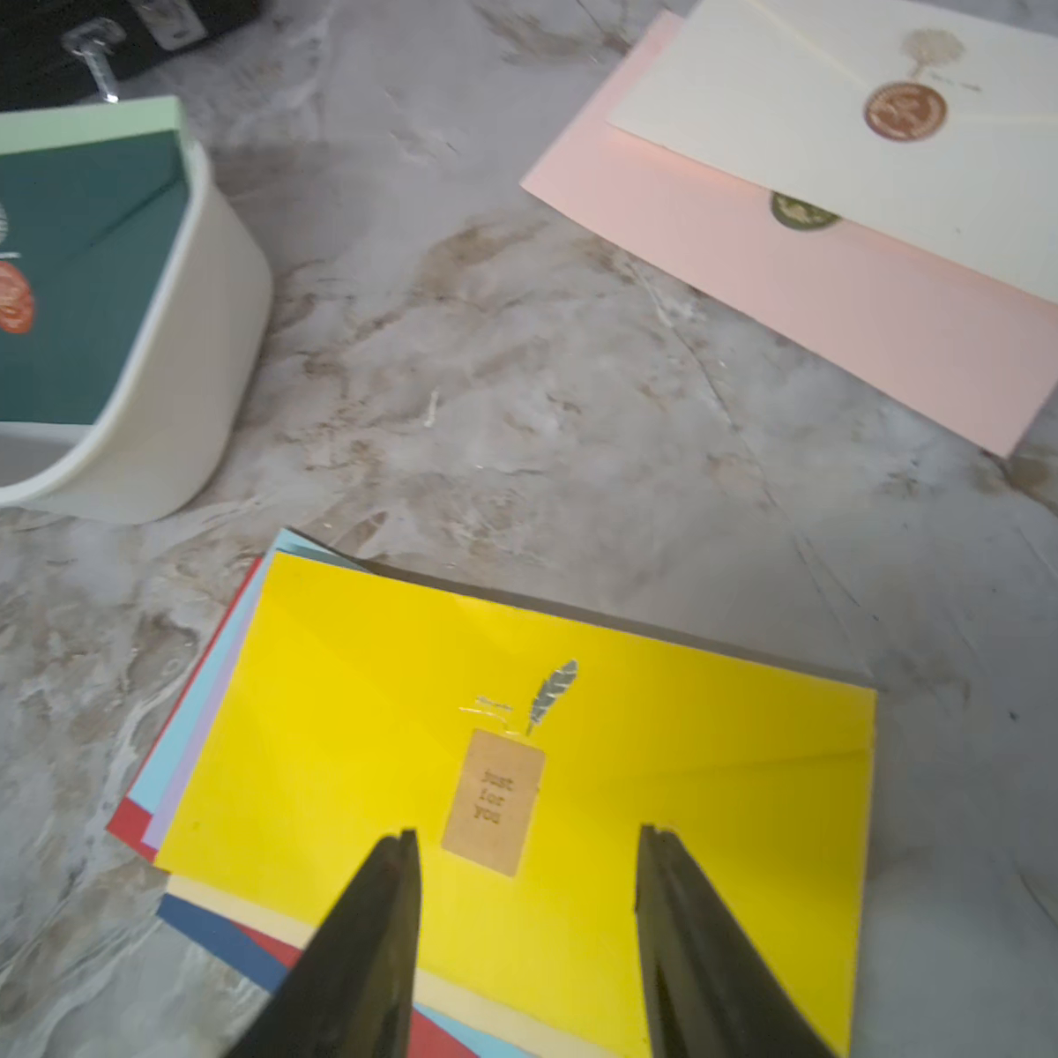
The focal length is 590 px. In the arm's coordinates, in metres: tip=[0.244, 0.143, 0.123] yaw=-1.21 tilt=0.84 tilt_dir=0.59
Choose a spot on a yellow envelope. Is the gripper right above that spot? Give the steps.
Yellow envelope: pixel (610, 733)
Where the gripper would land: (608, 811)
Error right in the image ≈ 0.001 m
Error up in the image ≈ 0.022 m
Image right, in the arm's axes = (cos(yaw), sin(yaw)) = (cos(-1.21), sin(-1.21)) = (0.353, -0.936)
Image up, in the arm's axes = (-sin(yaw), cos(yaw)) = (0.936, 0.353)
Move = error right · image right + error up · image up = 0.001 · (0.353, -0.936) + 0.022 · (0.936, 0.353) = (0.021, 0.007) m
New position = tip + move = (0.244, 0.143) + (0.021, 0.007) = (0.265, 0.150) m
Distance to move = √(0.021² + 0.007²) = 0.022 m
Lined up (within 0.02 m)? 0.022 ≥ 0.02, so no
